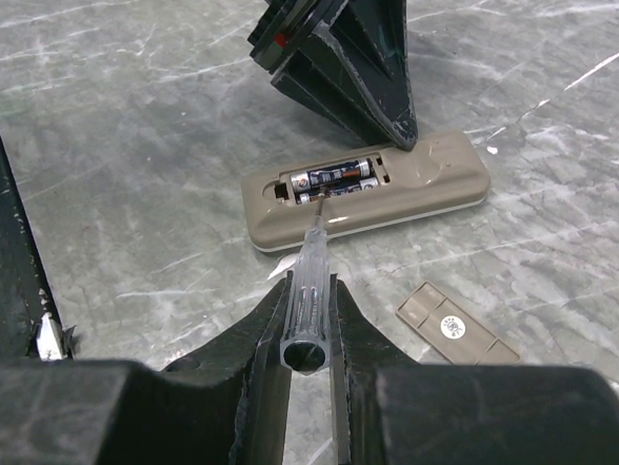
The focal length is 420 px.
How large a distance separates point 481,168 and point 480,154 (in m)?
0.030

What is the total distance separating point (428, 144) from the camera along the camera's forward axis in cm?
23.1

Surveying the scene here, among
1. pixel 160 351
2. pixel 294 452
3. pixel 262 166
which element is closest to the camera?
pixel 294 452

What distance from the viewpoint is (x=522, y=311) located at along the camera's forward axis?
0.190 metres

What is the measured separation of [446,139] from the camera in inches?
9.17

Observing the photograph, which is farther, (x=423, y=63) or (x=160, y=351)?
(x=423, y=63)

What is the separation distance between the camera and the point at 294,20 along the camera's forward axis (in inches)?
7.68

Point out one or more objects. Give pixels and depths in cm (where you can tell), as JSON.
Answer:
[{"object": "clear-handled screwdriver", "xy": [308, 276]}, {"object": "grey-tan remote control", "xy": [366, 197], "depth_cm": 21.7}, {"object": "dark batteries", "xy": [335, 179], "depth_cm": 22.1}]

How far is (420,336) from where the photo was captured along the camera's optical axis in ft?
0.624

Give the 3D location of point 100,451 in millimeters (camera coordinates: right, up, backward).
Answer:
(-16, -16, -31)

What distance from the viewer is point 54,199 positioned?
26.8 centimetres

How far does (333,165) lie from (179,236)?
96 millimetres

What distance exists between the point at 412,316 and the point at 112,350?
14.8cm

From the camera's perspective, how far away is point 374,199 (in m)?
0.216

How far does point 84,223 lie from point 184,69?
147 mm

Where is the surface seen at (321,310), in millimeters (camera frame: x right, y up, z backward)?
(3, -22, -117)

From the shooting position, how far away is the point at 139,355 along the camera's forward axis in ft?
0.667

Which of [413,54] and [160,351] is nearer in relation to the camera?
[160,351]
